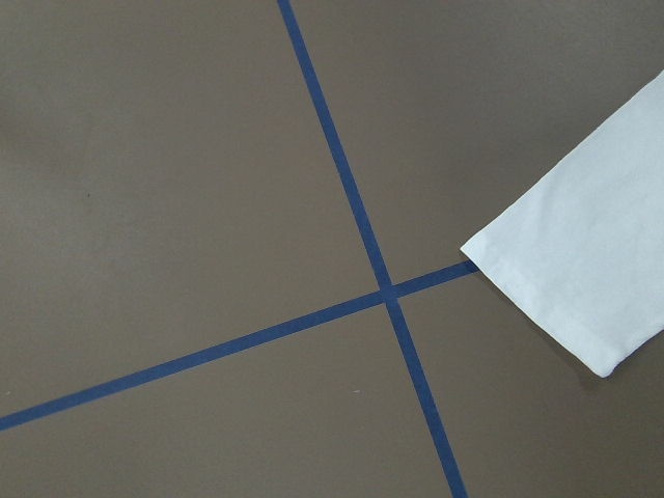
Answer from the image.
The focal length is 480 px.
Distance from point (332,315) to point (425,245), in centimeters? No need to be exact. The segment joining point (425,245) and point (332,315) has a length of 9 cm.
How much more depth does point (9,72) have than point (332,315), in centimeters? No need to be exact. The camera's distance to point (9,72) is greater than its distance to point (332,315) by 7 cm.
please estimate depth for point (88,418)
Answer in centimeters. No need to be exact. From the lens, point (88,418) is about 37 cm away.
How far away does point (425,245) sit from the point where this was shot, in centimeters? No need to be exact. From where the picture was taken, point (425,245) is about 36 cm away.
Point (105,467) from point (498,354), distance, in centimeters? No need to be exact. A string stretched from point (105,467) to point (498,354) would measure 30 cm.
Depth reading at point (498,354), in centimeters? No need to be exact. Relative to the camera, point (498,354) sits at a depth of 34 cm.
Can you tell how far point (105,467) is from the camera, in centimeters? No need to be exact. The image puts point (105,467) at a depth of 36 cm.
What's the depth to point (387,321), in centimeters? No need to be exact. The image puts point (387,321) at a depth of 35 cm.
